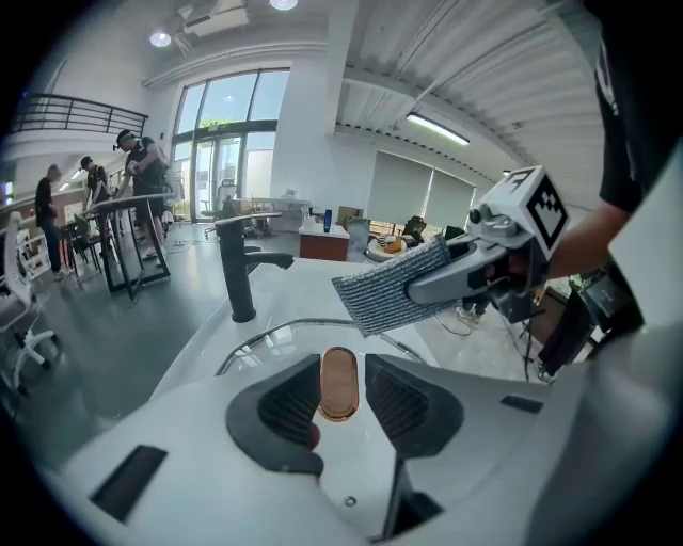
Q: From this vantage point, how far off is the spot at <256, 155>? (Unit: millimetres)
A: 3137 millimetres
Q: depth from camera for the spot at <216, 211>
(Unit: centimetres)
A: 296.3 centimetres
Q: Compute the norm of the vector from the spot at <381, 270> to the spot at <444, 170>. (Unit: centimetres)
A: 540.7 centimetres
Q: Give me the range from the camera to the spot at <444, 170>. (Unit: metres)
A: 3.662 metres
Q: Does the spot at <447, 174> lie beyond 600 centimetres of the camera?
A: no
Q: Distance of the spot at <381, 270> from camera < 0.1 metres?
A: no
